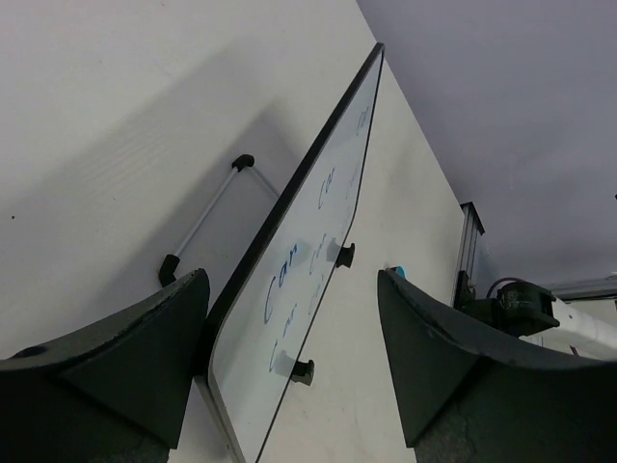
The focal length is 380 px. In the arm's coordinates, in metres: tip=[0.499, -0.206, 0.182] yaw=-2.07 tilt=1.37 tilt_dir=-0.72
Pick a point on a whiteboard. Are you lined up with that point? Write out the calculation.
Whiteboard: pixel (260, 318)
Spot straight below the gripper: (262, 287)
Offset right in the picture ≈ 0.015 m
Offset up in the picture ≈ -0.009 m
Picture right, in the arm's axes = (cos(yaw), sin(yaw)) = (cos(-2.07), sin(-2.07)) = (-0.479, -0.878)
Picture up, in the arm's axes = (-sin(yaw), cos(yaw)) = (0.878, -0.479)
Move = offset right × picture right + offset up × picture up = 0.015 × (-0.479, -0.878) + (-0.009) × (0.878, -0.479) = (-0.015, -0.009) m
Goal = tip + move = (0.499, -0.206) + (-0.015, -0.009) = (0.484, -0.215) m
Length of the move = √((-0.015)² + (-0.009)²) = 0.017 m
Lined up (within 0.02 m)? 0.017 < 0.02, so yes
